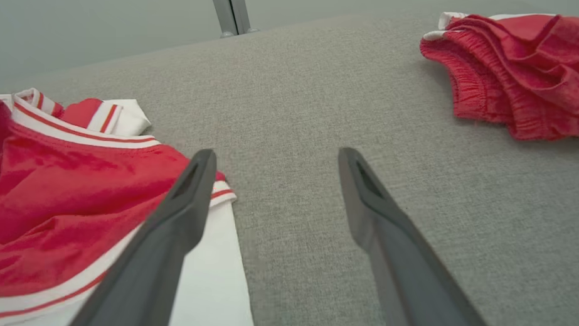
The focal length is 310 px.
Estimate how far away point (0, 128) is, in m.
0.231
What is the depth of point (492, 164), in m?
0.197
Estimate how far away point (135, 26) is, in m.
0.762
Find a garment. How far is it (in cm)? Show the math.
Location: (559, 76)
Opposite edges: (538, 138), (554, 15)
Size in pixels = sqrt((554 - 538)^2 + (138 - 15)^2) = 124 px
True size: about 7.4 cm
Depth = focal length * true size / size in pixels = 310 * 7.4 / 124 = 18.5 cm
